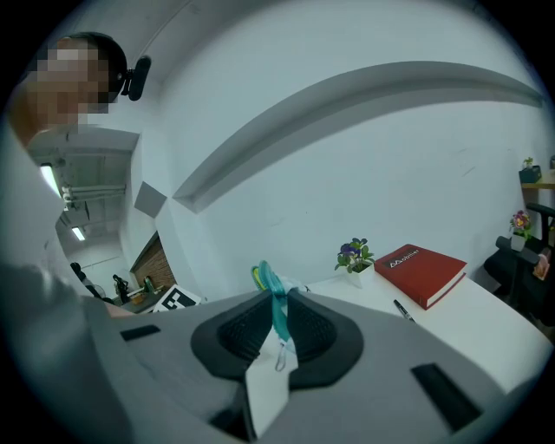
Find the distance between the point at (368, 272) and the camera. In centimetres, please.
34.0
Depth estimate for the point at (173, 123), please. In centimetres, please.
67.8
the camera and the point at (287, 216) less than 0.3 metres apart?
no
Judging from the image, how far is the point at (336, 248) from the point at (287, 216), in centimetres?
27.3
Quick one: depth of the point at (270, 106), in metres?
0.416
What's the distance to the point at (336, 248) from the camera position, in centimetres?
56.5
